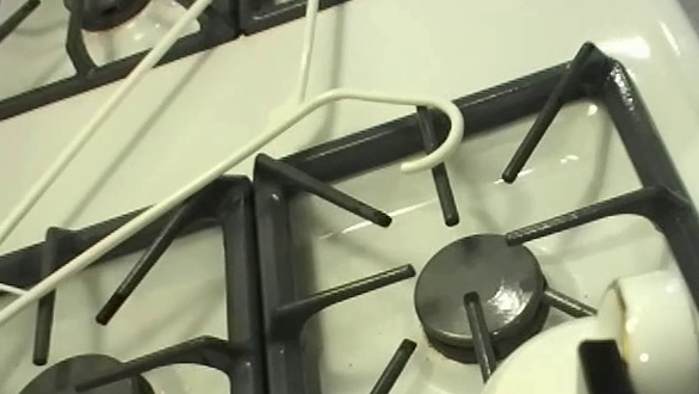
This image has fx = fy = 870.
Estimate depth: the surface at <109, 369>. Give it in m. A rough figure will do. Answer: approx. 0.49m
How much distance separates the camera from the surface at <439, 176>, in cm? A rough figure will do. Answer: approx. 49cm
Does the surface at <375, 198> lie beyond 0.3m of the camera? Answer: yes
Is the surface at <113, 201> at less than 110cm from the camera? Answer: yes
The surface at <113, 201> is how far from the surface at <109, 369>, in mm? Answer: approx. 160mm
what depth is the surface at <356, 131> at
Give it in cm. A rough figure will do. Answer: approx. 57cm
